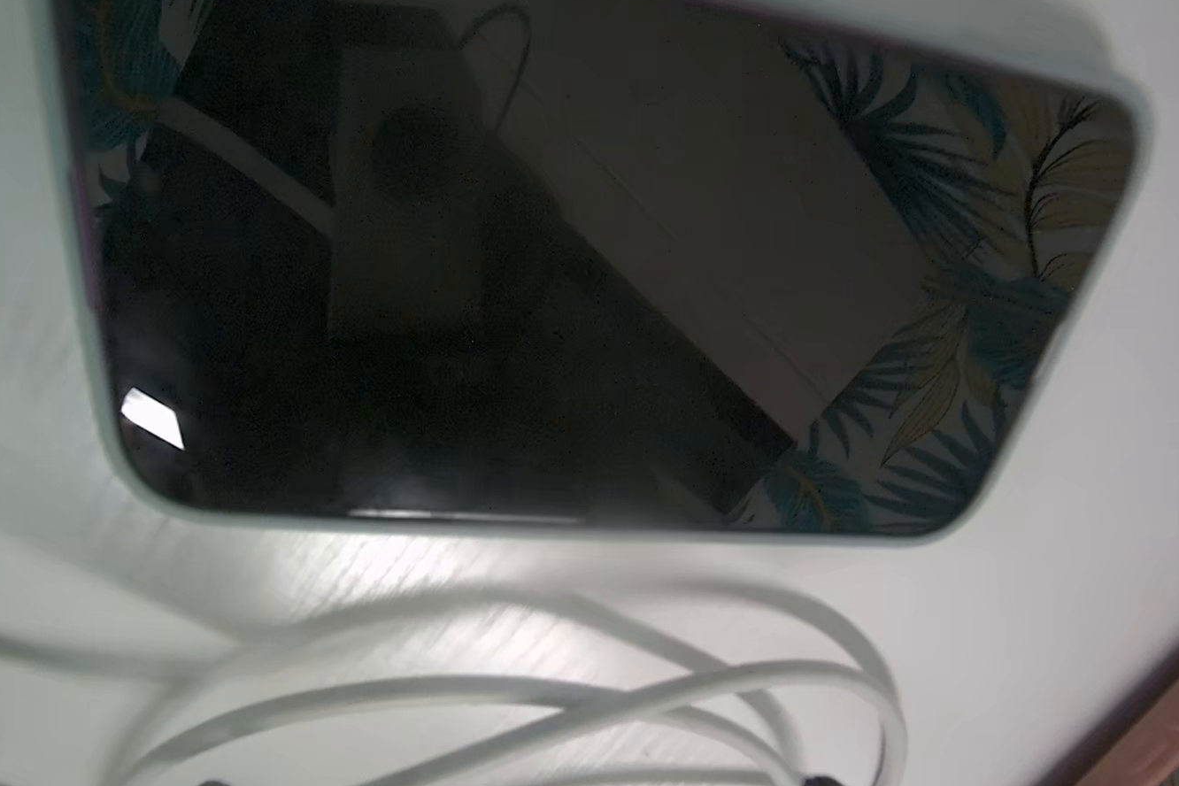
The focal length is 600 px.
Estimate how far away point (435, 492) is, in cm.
9.7
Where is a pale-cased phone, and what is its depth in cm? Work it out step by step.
Pixel: (583, 240)
Opposite edges: (75, 221), (1097, 252)
Span in the image = √((1097 - 75)² + (252 - 221)²) = 1022 px
Actual span ≈ 15.9 cm
Distance = focal length · actual span / span in the image = 600 · 15.9 / 1022 = 9.3 cm
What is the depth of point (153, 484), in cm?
9.1
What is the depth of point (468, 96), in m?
0.08
